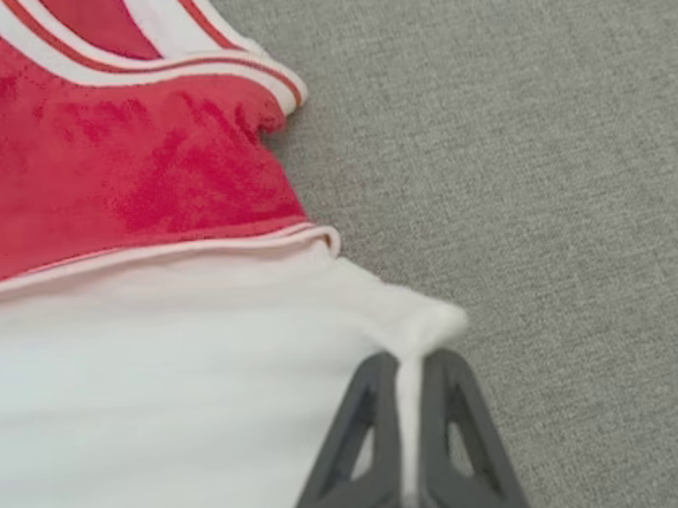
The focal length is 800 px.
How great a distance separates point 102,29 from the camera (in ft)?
0.831

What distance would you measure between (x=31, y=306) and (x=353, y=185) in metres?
0.085

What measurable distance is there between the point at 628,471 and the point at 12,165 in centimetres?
17.3

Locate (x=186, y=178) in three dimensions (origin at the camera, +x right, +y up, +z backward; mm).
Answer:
(-37, 18, -209)

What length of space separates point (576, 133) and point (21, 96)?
15.2cm

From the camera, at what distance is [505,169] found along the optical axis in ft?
0.713

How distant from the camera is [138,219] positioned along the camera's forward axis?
202mm

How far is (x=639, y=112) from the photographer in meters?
0.224

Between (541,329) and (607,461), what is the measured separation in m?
0.037

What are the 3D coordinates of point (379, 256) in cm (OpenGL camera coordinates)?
(1.1, 0.0, -20.7)

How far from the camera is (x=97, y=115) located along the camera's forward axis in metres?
0.226

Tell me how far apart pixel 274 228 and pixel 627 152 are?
100 mm

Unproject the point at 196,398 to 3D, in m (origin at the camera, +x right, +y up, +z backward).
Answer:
(-0.028, -0.028, -0.158)

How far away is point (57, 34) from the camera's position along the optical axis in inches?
9.75

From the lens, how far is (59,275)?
0.609 ft

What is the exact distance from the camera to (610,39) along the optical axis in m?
0.241

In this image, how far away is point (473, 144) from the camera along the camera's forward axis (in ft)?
0.731
